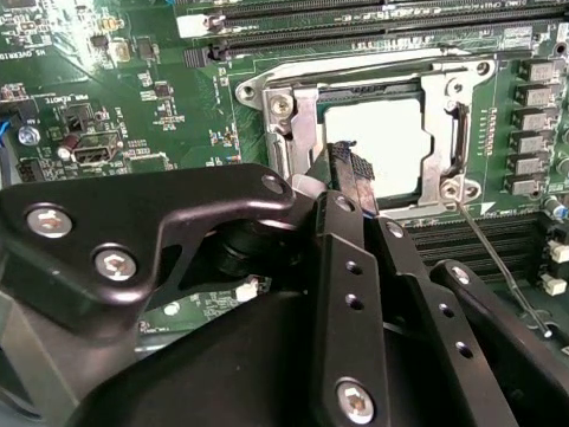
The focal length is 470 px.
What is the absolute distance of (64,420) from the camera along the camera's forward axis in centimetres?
6.5

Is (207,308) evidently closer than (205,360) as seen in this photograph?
No

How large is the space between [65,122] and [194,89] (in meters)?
0.05

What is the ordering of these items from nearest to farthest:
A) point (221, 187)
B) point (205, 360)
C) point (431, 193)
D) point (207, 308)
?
1. point (205, 360)
2. point (221, 187)
3. point (431, 193)
4. point (207, 308)

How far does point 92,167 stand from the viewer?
0.19 m

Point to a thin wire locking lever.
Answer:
(500, 266)

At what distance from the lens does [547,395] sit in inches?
3.52

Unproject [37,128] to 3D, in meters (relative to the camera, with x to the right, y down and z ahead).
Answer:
(-0.097, -0.033, 0.185)

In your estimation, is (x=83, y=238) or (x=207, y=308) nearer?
(x=83, y=238)

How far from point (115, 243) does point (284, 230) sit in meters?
0.04

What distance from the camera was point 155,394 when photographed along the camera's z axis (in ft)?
0.21

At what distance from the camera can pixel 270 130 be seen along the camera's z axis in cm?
18.5

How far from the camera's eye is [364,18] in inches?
6.57

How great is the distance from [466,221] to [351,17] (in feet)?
0.36

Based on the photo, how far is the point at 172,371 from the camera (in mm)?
68

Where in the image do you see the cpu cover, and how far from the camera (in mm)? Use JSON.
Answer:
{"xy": [286, 128], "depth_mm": 185}

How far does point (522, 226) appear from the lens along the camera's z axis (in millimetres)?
217

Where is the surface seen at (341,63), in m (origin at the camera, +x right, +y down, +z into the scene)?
(0.022, -0.057, 0.176)

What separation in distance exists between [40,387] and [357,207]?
0.09m
